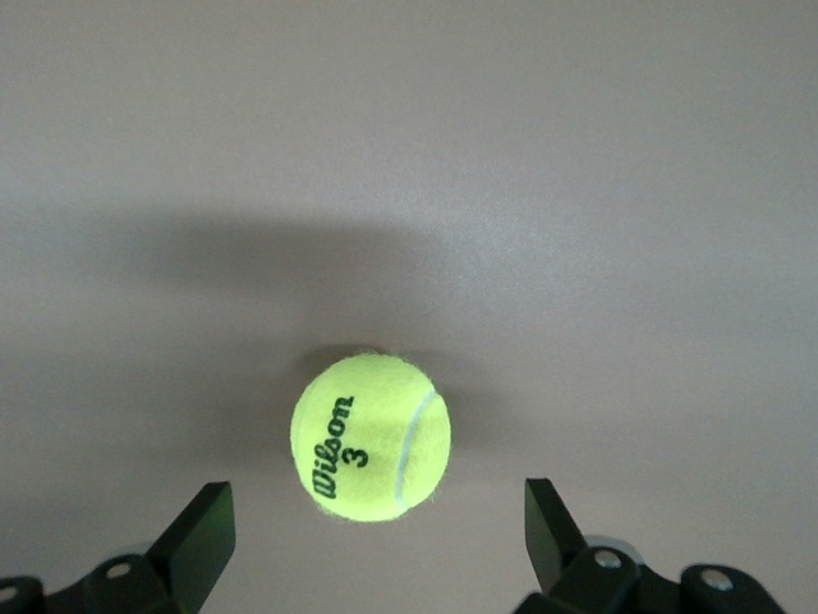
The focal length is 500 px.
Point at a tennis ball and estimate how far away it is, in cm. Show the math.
Pixel: (371, 429)
Edge pixels: (303, 485), (436, 392)
Size in the image = sqrt((436 - 303)^2 + (485 - 392)^2) = 162 px
True size: about 6.5 cm
Distance = focal length * true size / size in the image = 500 * 6.5 / 162 = 20.1 cm
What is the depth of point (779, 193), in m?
0.245
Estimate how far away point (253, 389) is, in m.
0.241
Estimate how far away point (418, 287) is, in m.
0.240
